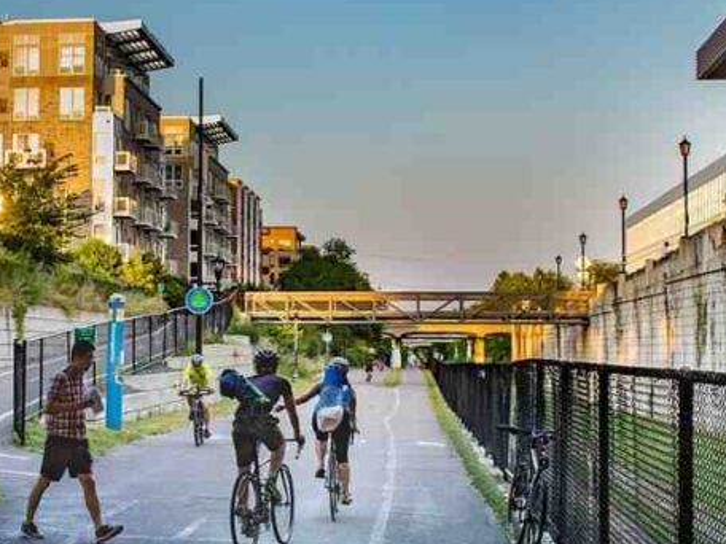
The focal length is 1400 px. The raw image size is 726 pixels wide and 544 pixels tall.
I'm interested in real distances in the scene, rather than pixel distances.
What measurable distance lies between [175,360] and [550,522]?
31974 mm

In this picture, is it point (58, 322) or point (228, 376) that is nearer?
point (228, 376)

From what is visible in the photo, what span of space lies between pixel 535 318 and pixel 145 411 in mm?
46944

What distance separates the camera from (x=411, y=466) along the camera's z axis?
22880 millimetres

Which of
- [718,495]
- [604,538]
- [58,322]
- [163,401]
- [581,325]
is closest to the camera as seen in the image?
[718,495]

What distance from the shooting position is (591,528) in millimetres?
10584

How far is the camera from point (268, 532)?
14076 mm

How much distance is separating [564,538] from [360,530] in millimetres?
2801

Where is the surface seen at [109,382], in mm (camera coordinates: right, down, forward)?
(-5191, 2269, 28402)

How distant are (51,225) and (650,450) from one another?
1946 inches

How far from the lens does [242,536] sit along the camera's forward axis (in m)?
12.1

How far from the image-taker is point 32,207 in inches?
2168

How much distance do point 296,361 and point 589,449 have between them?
185ft

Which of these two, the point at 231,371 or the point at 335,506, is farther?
the point at 335,506

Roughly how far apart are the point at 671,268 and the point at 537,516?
31.3 metres

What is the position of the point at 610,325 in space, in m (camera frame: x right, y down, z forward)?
(9.74, 2.12, 56.97)

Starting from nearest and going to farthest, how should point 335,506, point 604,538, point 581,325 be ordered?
point 604,538 < point 335,506 < point 581,325

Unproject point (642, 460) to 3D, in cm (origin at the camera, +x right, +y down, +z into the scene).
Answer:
(164, 112, 853)

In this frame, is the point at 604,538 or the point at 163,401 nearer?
the point at 604,538

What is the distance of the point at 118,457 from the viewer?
23575mm

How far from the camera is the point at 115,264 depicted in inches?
2973

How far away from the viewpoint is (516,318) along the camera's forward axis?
262ft

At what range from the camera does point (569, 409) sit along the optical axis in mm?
11702
